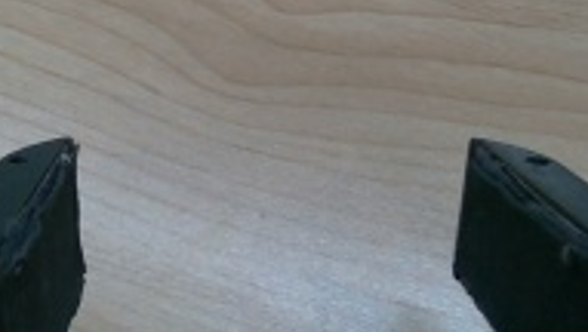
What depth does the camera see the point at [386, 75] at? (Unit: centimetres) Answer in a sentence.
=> The distance from the camera to the point at [386, 75] is 16.2 cm.
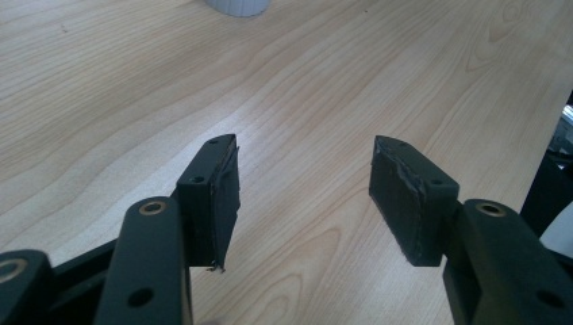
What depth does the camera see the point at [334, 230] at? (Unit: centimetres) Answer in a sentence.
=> The distance from the camera to the point at [334, 230] is 17.9 cm.
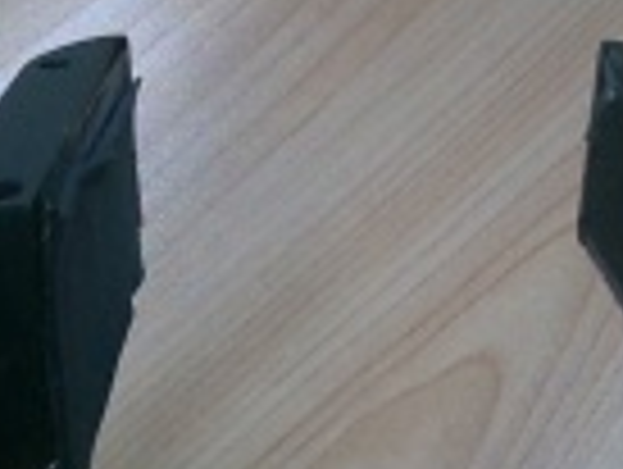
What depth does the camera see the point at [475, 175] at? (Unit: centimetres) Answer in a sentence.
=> The distance from the camera to the point at [475, 175] is 19.6 cm.
